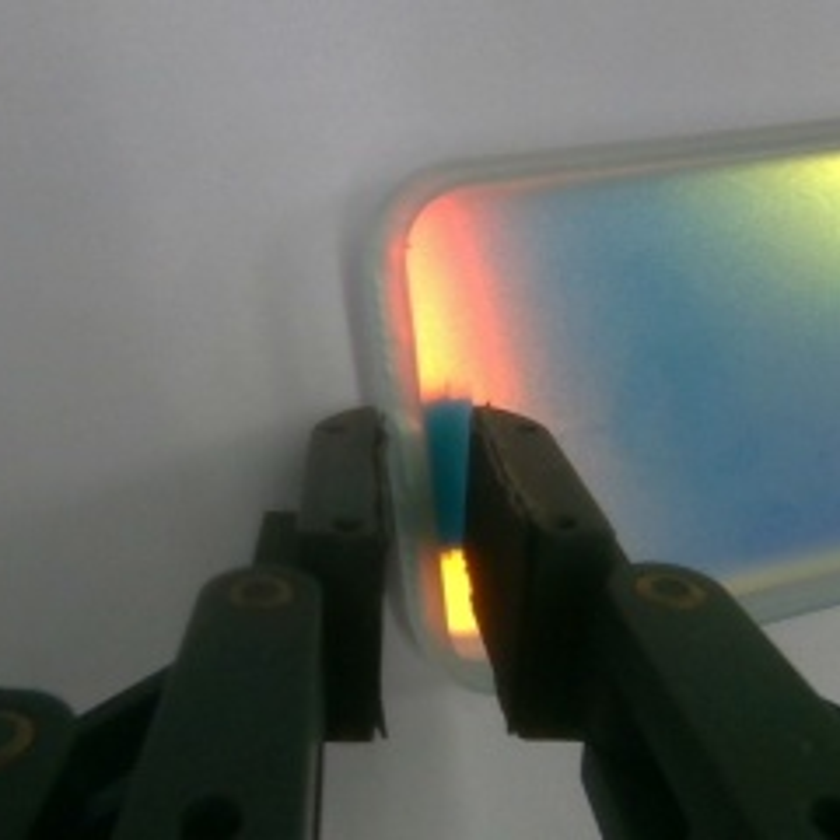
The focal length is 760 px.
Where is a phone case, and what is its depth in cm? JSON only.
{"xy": [782, 309], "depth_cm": 11.5}
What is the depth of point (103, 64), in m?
0.097
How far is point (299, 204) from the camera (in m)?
0.106
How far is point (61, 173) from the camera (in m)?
0.099
